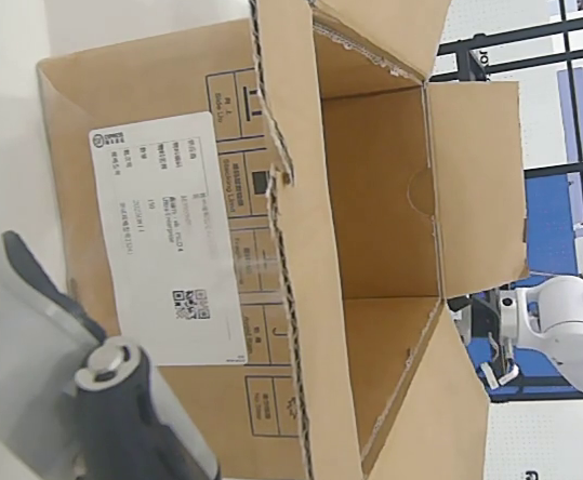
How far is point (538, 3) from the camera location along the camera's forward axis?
2.813m

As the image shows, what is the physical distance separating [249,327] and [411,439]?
129mm

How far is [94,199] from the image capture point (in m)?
0.302

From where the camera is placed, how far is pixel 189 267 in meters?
0.284

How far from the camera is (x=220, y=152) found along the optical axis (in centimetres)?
26.6

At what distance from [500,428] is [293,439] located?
354.4 centimetres

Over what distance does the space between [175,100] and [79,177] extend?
0.075m

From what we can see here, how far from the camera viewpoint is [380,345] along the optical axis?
42.0cm

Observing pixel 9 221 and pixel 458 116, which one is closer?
pixel 9 221

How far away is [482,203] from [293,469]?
0.305m

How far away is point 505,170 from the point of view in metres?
0.473

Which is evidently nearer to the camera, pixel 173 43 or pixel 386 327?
pixel 173 43

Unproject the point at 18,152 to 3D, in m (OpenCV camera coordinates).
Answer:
(-0.140, -0.046, 0.297)

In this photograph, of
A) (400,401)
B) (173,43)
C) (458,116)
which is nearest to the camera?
(173,43)

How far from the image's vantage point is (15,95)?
0.297 metres

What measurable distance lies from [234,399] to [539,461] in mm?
3629

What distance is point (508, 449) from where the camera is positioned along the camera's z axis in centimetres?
328.3

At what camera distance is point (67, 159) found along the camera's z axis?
0.307 meters

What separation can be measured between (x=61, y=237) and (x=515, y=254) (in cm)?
40.0

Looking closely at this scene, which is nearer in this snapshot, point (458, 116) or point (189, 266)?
point (189, 266)

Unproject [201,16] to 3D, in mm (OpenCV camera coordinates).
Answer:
(-74, -184, 438)

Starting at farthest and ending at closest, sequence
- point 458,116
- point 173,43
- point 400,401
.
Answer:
point 458,116 > point 400,401 > point 173,43

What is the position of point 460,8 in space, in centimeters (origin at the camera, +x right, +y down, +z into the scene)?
(102.4, -144.4, 300.8)
